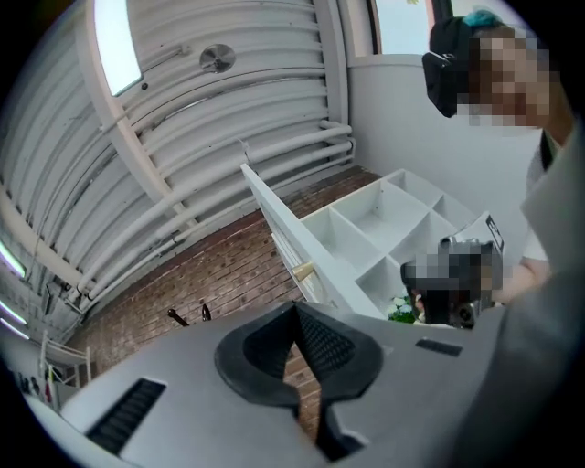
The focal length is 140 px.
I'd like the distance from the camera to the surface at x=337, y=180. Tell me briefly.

Around 130.9 cm.

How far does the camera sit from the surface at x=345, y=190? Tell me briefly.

The surface at x=345, y=190 sits about 117.7 cm away.

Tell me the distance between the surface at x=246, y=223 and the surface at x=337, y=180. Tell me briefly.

I get 97.5 cm.

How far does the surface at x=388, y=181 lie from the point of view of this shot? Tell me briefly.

Maybe 70.8 cm.

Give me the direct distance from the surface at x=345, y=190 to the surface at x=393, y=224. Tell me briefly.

Best guess: 56.2 cm.

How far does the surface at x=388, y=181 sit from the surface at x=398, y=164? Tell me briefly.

About 60.7 cm apart.

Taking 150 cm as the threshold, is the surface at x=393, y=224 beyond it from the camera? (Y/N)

N

